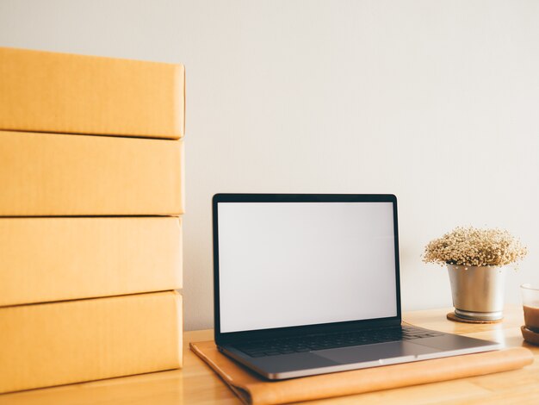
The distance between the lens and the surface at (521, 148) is 132.9 centimeters.
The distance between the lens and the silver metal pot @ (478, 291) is 107.9 centimeters.
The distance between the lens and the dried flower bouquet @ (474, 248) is 107.3 centimeters.
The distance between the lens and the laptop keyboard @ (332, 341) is 90.2 centimeters.
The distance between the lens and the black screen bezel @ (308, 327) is 94.6 centimeters.
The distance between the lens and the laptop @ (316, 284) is 97.0 centimeters.
